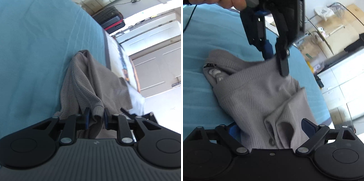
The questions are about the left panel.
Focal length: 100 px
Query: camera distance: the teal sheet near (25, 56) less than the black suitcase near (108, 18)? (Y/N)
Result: Y.
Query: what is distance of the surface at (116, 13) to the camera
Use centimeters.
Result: 91.4 cm.
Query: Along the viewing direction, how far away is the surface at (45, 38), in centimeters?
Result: 18.6 cm.
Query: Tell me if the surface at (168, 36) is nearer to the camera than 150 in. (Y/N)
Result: Y.
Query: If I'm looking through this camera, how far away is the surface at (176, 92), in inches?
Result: 53.1 in.
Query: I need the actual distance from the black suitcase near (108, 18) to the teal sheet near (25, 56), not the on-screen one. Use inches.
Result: 45.2 in.
